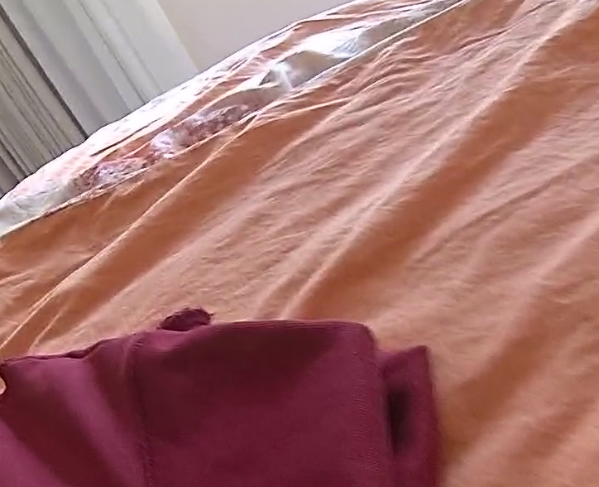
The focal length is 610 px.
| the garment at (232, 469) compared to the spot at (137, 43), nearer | garment at (232, 469) |
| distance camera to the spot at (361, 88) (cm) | 46.3 |
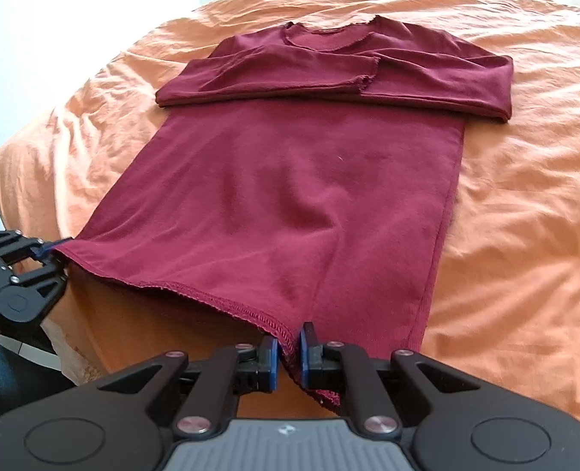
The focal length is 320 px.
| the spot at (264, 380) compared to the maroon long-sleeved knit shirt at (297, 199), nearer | spot at (264, 380) |
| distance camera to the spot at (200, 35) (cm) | 58.9 |
